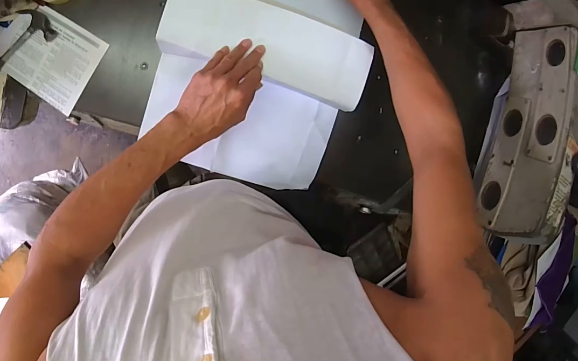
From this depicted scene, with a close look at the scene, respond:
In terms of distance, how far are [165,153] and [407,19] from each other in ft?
1.699

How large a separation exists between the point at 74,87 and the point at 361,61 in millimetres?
488

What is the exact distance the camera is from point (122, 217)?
1.156 ft

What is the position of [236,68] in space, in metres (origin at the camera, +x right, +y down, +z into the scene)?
(-0.065, -0.146, 0.412)

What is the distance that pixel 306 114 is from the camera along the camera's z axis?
0.569 meters

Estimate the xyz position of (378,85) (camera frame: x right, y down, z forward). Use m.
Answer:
(0.172, -0.167, 0.581)

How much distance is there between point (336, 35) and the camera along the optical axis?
18.67 inches

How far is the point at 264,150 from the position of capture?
583mm

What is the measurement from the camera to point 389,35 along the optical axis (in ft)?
1.378

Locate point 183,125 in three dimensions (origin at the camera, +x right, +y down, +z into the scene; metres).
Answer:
(-0.134, -0.071, 0.404)

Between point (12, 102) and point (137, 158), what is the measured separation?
361 millimetres

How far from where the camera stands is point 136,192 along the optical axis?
0.365 metres

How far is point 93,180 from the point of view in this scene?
33.8 cm

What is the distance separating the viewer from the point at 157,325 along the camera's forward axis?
8.07 inches

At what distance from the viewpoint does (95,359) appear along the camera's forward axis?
173 mm
